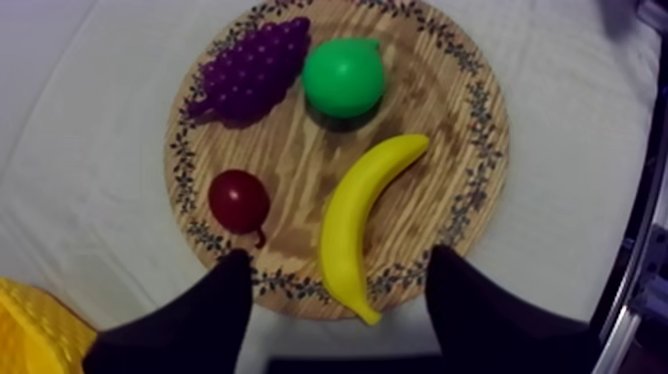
Question: Say which is nearer to the lens: the spot at (x=21, y=127) or the spot at (x=349, y=328).
Answer: the spot at (x=349, y=328)

Question: If I'm looking through this camera, how far away is the pear at (x=343, y=75)? Roughly is fine.
Answer: about 302 millimeters

Question: How far off is the pear at (x=343, y=75) from the spot at (x=642, y=247)? Roughly is fine.
Answer: about 323 millimeters

Question: Is the spot at (x=71, y=266) farther from the camera than the spot at (x=590, y=147), or is it the other way around?
Answer: the spot at (x=71, y=266)

Question: Tell me the distance from the viewpoint to the spot at (x=642, y=247). Roughly is fine.
Answer: about 275 millimeters

Question: The spot at (x=42, y=358) — depth? Roughly is fine.
Answer: about 354 millimeters

Question: how far the spot at (x=71, y=266) from the spot at (x=349, y=328)
Roughly is fine.
Answer: about 340 millimeters

